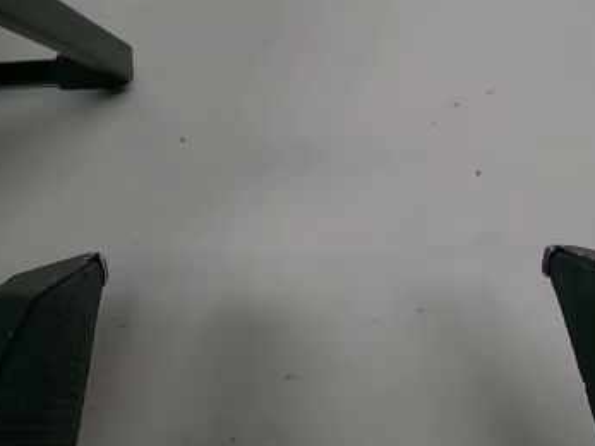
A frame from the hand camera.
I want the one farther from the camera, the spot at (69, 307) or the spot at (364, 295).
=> The spot at (364, 295).
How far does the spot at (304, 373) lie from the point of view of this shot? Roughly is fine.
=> Around 12 cm.
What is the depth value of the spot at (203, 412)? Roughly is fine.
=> Around 12 cm.
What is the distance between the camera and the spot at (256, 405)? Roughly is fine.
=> Around 12 cm.
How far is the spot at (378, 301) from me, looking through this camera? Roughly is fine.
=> Around 13 cm.
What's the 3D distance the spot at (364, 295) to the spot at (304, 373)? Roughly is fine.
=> Around 2 cm.
